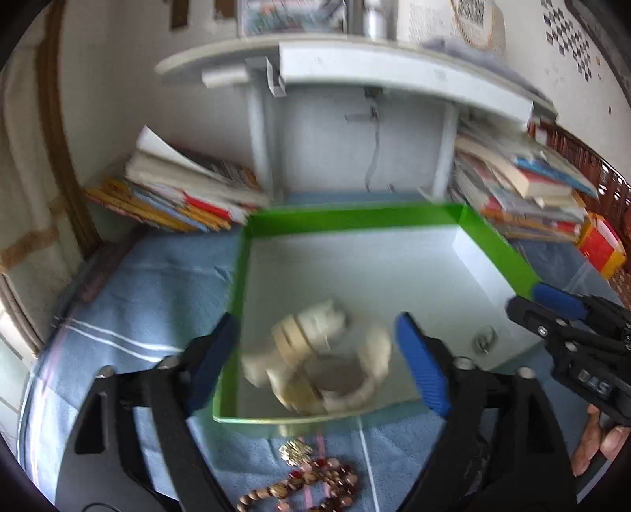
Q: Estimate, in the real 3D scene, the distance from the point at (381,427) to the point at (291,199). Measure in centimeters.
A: 40.4
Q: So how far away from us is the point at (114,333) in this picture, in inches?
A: 7.7
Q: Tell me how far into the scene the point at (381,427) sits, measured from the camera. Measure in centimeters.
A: 14.3
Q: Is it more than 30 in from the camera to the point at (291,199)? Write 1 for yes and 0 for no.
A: 0
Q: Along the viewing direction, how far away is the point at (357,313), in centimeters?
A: 23.1
